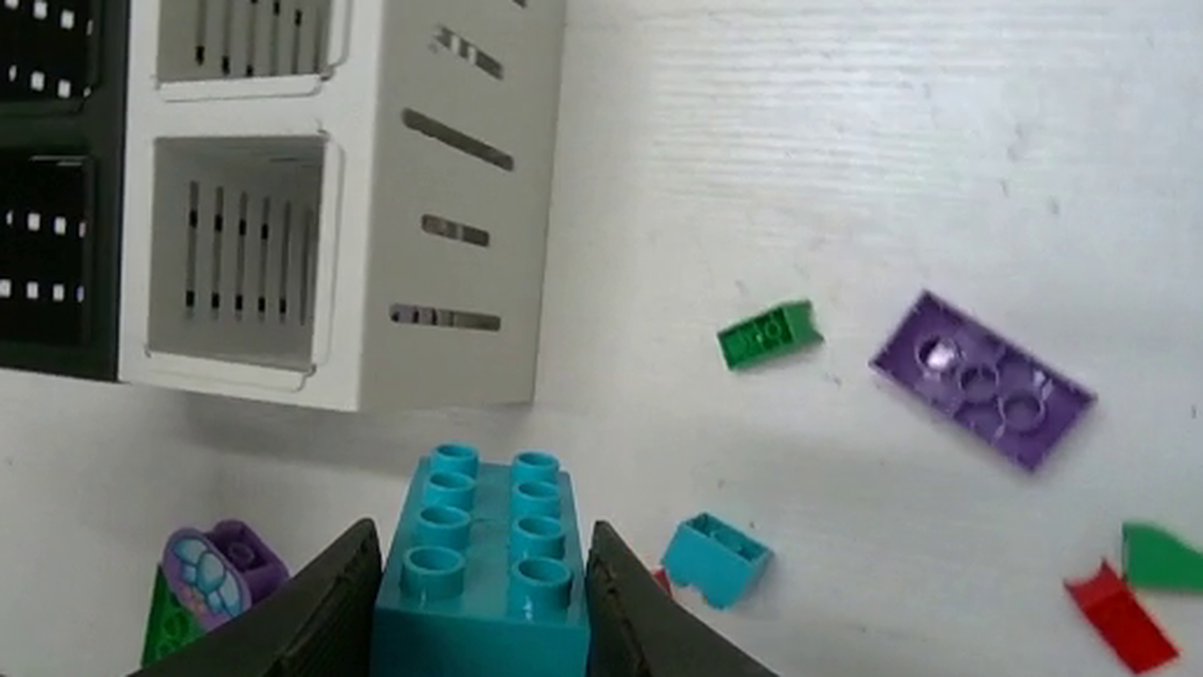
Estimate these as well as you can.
Give me the width of the purple lego seen at 978,380, please. Answer: Roughly 3.0cm.
What is the distance between the camera and the green lego seen at 778,333? Answer: Roughly 33.5cm.
What's the as-the-crow-flies distance from the green lego seen at 778,333 to the purple lego seen at 978,380? Answer: Roughly 6.9cm.
How long would the purple lego seen at 978,380 be if I held it up to a ruler? Answer: Roughly 6.2cm.
